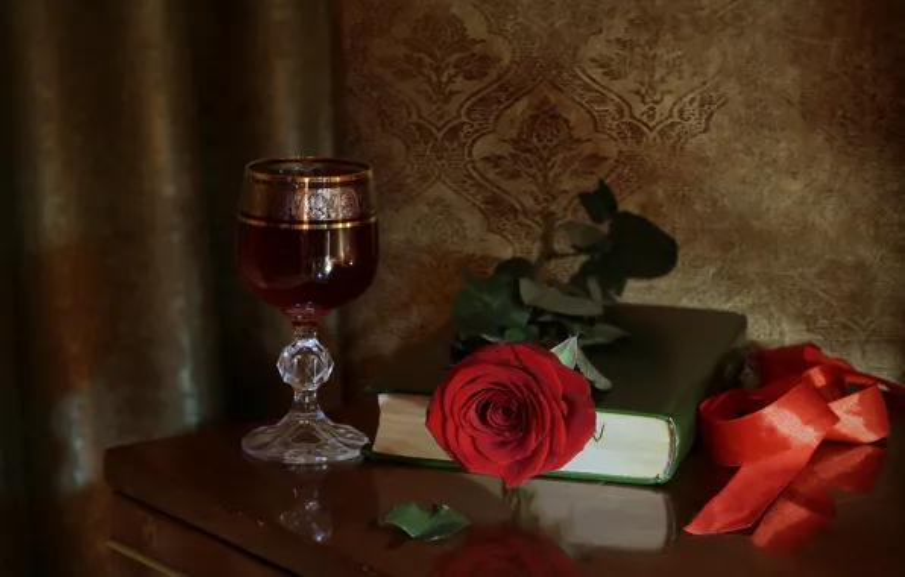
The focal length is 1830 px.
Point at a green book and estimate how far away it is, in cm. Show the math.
Position in the image: (623, 410)
Endpoints: (380, 419), (738, 374)
Size in the image = sqrt((738 - 380)^2 + (419 - 374)^2) = 361 px
True size ≈ 18.0 cm
Distance from the camera = focal length * true size / size in the image = 1830 * 18.0 / 361 = 91.2 cm
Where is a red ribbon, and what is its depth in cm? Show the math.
Position in the image: (791, 444)
Endpoints: (706, 533), (854, 369)
Size in the image = sqrt((854 - 706)^2 + (533 - 369)^2) = 221 px
True size ≈ 10.8 cm
Distance from the camera = focal length * true size / size in the image = 1830 * 10.8 / 221 = 89.4 cm
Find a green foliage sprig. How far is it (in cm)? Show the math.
Position in the image: (574, 298)
Endpoints: (457, 336), (661, 230)
Size in the image = sqrt((661 - 457)^2 + (336 - 230)^2) = 230 px
True size ≈ 12.5 cm
Distance from the camera = focal length * true size / size in the image = 1830 * 12.5 / 230 = 99.5 cm
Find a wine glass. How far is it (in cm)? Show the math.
Position in the image: (307, 284)
Endpoints: (304, 463), (307, 157)
Size in the image = sqrt((307 - 304)^2 + (463 - 157)^2) = 306 px
True size ≈ 15.2 cm
Distance from the camera = focal length * true size / size in the image = 1830 * 15.2 / 306 = 90.9 cm
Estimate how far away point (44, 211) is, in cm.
106.5
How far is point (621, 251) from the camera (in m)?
1.030
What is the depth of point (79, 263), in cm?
108.1
